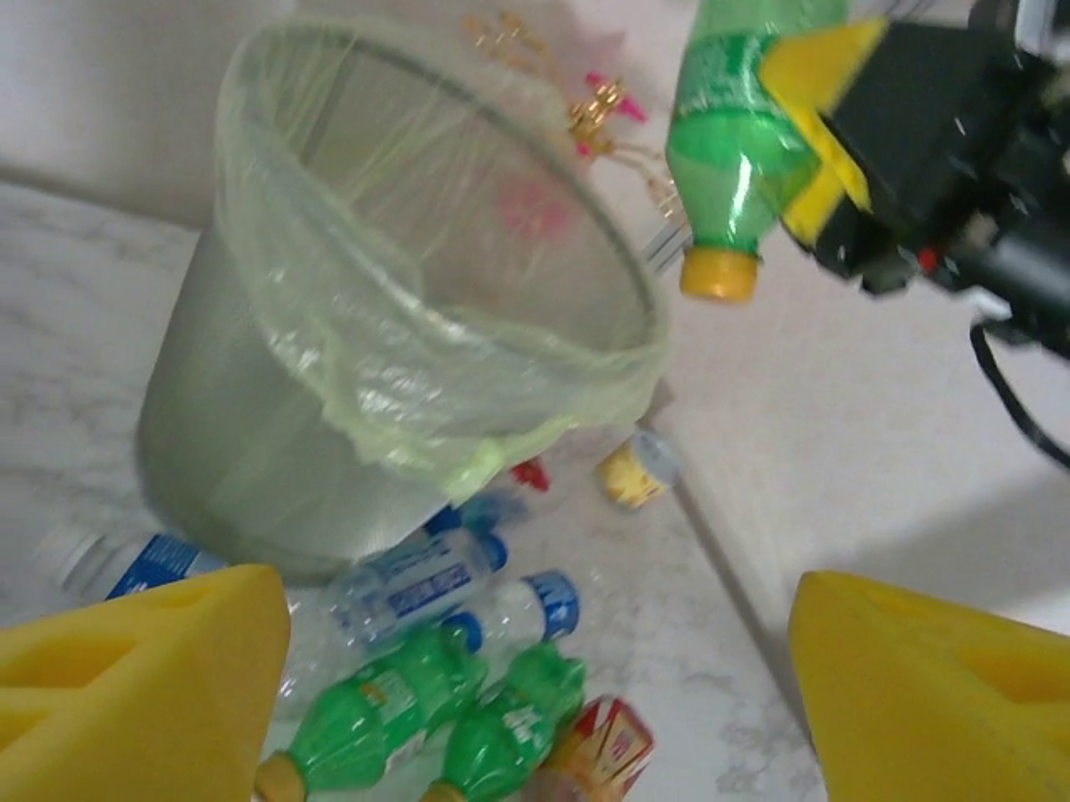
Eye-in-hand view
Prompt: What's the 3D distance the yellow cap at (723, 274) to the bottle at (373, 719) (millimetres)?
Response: Roughly 308 millimetres.

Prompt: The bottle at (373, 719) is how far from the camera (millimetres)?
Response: Roughly 372 millimetres.

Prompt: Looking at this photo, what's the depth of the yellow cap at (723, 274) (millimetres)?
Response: Roughly 256 millimetres.

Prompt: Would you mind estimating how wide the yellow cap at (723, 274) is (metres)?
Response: Roughly 0.02 metres.

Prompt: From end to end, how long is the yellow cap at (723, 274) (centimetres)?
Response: Roughly 3 centimetres.

